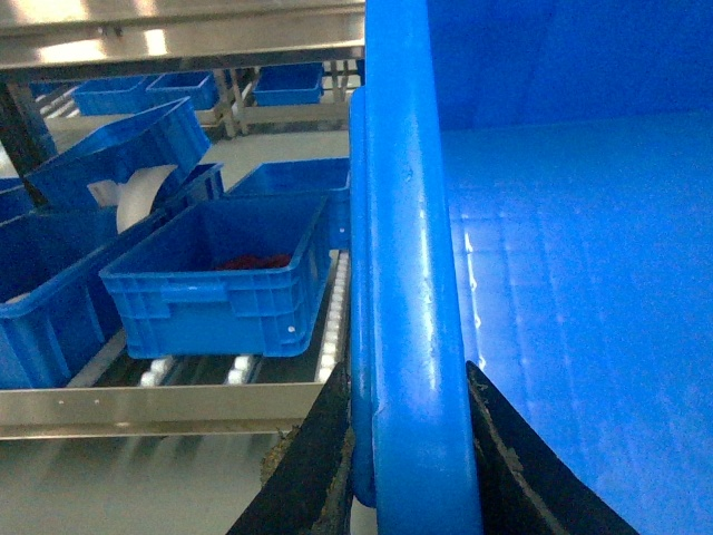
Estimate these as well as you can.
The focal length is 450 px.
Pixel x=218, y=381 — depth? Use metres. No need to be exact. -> Close to 0.75 metres.
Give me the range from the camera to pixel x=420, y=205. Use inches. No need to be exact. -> Pixel x=420, y=205 sits about 4 inches away.
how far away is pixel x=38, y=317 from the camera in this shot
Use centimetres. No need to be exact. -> Around 66 centimetres.
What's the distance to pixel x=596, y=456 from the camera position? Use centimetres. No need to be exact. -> Close to 21 centimetres.
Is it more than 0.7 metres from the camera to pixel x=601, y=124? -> No
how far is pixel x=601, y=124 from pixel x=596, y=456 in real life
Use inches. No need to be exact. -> About 8 inches.
